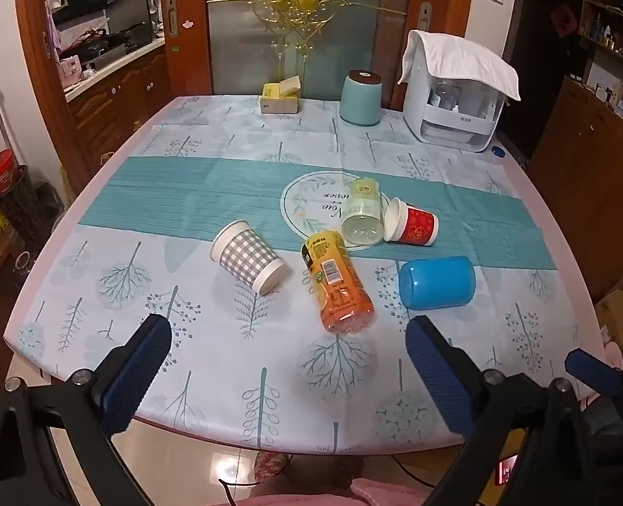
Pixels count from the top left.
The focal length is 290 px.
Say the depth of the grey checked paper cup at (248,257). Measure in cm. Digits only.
36.2

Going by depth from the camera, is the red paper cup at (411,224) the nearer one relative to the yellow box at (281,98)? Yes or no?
yes

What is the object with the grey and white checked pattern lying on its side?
It is a paper cup.

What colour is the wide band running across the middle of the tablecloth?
Teal

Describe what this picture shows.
A table with a tree-patterned cloth holds cups, bottles and containers, with black gripper arms at the near edge and a kitchen area visible behind.

